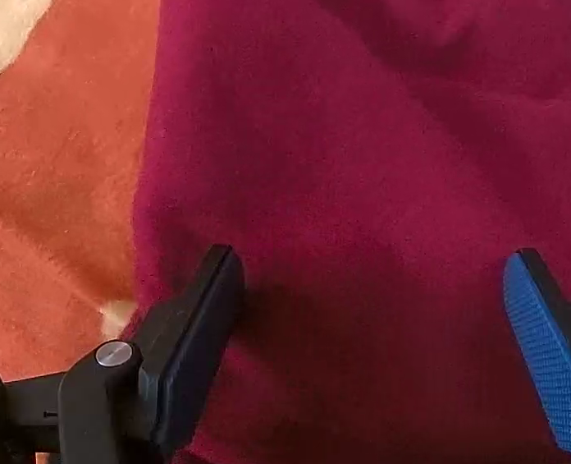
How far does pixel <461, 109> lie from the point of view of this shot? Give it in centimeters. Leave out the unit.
15.1

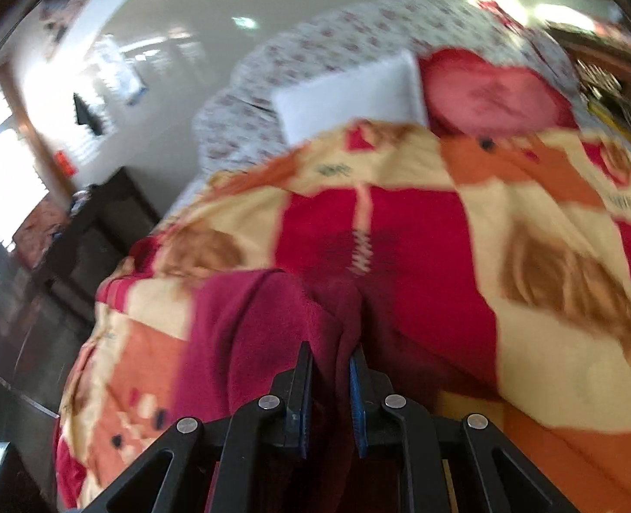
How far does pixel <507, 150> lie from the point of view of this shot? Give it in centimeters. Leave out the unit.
30.7

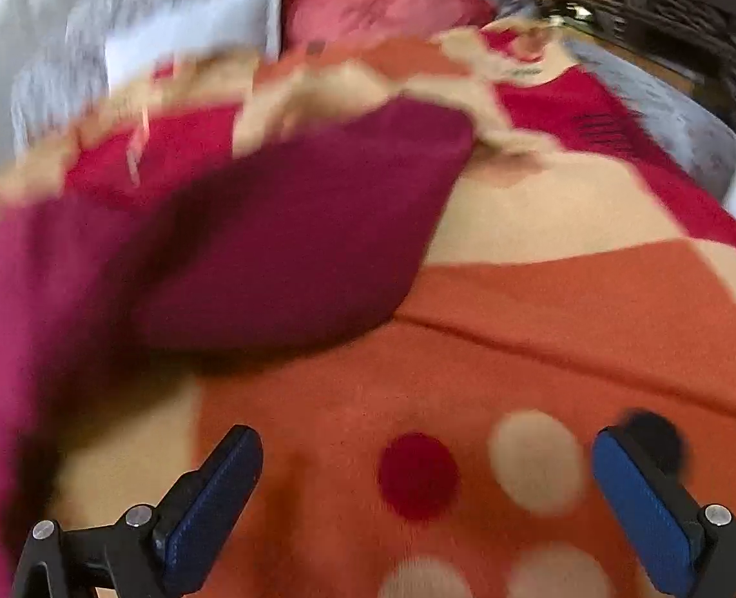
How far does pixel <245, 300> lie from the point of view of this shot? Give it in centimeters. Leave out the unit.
14.7

